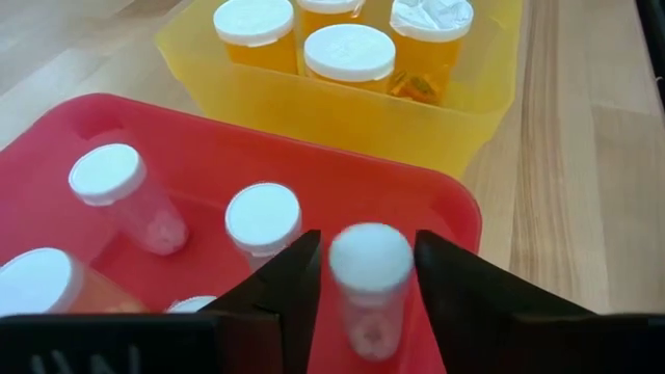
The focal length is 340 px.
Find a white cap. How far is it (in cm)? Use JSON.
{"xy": [349, 50], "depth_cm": 16.5}
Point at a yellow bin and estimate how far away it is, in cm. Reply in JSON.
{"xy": [330, 114], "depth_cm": 17.1}
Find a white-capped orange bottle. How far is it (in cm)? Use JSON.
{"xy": [430, 22], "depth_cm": 18.3}
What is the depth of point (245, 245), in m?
0.12
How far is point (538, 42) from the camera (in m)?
0.29
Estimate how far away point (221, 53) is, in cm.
22.1
